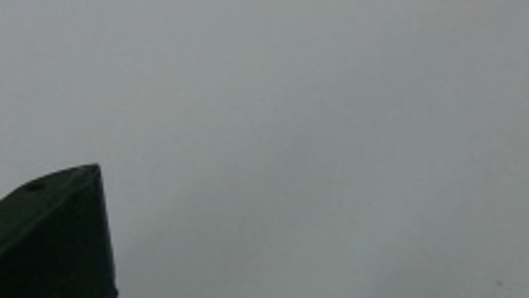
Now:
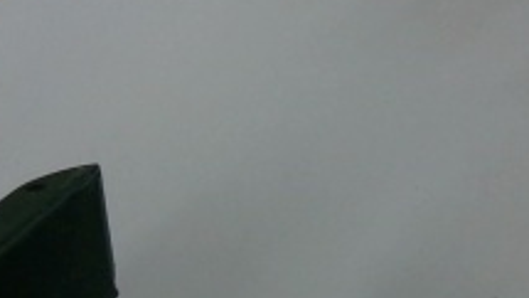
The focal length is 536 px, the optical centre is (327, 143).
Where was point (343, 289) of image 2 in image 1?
[345, 276]
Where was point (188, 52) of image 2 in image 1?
[184, 37]
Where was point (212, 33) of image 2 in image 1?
[209, 17]
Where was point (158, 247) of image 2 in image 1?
[156, 234]
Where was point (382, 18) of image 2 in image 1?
[383, 1]
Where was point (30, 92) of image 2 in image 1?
[24, 78]
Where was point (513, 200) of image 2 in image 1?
[517, 185]
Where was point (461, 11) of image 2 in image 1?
out of view
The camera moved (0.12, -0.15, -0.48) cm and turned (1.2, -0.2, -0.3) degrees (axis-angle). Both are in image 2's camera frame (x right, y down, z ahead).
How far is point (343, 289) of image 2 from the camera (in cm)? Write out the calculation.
Match in image 1: (345, 276)
Lens distortion: small
With the camera's turn undone = (345, 276) rotated by (-1.2, 0.2, 0.3) degrees = (346, 288)
Disparity in x = 346 - 343 = 3 px, too small to triangulate
Estimated depth ≈ 20.0 cm
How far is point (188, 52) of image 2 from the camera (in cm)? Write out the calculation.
Match in image 1: (184, 37)
Lens distortion: small
With the camera's turn undone = (184, 37) rotated by (-1.2, 0.2, 0.3) degrees = (187, 48)
Disparity in y = 48 - 52 = -4 px, too small to triangulate
Estimated depth ≈ 30.1 cm
